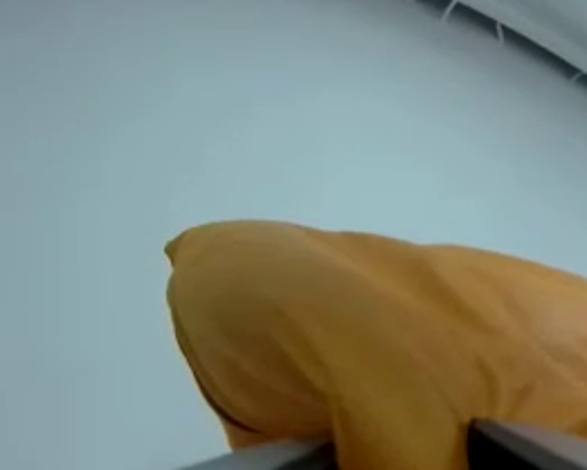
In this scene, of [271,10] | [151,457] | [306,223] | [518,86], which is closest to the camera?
[151,457]

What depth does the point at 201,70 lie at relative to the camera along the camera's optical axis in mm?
1130

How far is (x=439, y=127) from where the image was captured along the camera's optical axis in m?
1.308

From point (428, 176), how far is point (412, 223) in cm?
22.0

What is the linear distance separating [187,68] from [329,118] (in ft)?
1.665

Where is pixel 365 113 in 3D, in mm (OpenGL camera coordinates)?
(253, 463, -1235)

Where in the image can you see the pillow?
(417, 351)

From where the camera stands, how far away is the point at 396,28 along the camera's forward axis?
4.576ft

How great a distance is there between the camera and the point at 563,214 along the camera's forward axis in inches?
54.18

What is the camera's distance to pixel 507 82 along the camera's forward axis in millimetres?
1512

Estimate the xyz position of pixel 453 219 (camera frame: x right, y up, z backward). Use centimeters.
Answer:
(60.9, 6.8, -121.0)

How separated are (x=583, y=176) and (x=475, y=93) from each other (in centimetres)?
89.7

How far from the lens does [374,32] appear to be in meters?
1.354

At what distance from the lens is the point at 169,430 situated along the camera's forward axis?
2.779 feet

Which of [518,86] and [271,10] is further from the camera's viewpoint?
[518,86]

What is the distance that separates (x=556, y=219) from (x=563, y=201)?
0.148m

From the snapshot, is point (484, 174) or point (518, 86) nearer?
point (484, 174)

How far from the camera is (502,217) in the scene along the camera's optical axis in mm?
1270
